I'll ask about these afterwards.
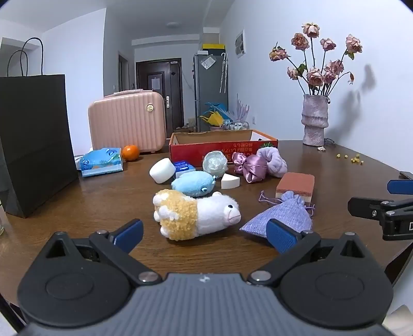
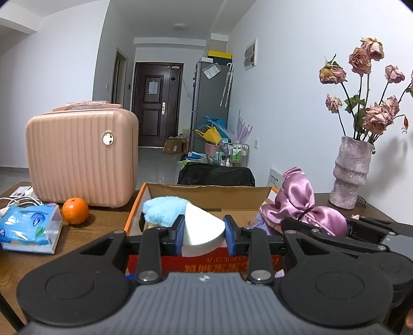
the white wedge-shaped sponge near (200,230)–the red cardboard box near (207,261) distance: 14.6 centimeters.
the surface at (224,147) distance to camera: 212.7 centimeters.
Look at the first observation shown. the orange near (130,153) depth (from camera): 63.2 centimeters.
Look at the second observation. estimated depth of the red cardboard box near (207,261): 25.6 centimeters.
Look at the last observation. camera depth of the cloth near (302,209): 17.6 centimeters.
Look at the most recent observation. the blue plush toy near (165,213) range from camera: 28.3 centimeters.
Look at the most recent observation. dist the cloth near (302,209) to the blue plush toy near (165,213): 19.2 centimeters.
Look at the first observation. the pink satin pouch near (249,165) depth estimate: 44.7 centimeters.
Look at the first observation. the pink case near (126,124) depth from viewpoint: 66.6 centimeters.
